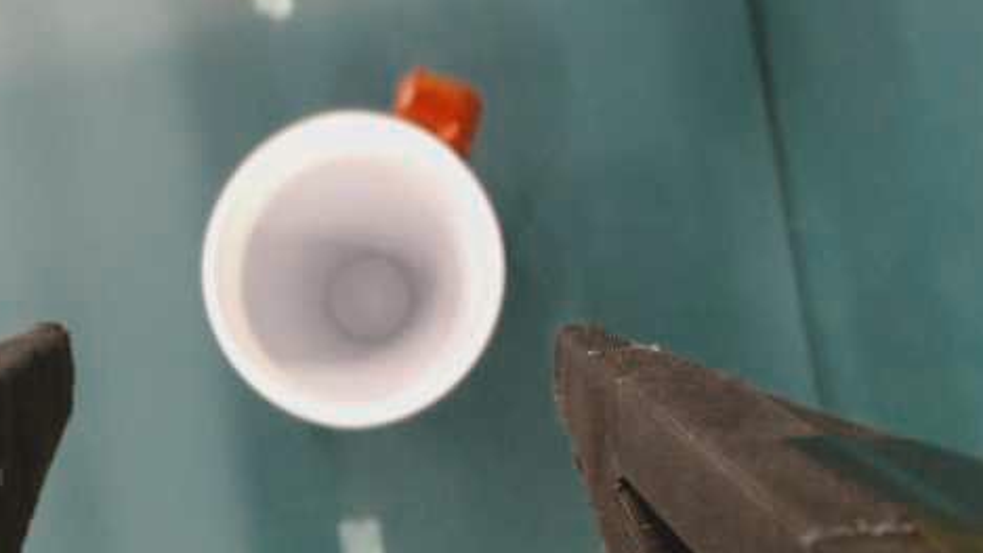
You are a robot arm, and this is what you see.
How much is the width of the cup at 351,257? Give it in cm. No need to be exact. Approx. 8 centimeters.
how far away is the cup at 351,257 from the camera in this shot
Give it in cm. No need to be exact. Approx. 41 centimeters.
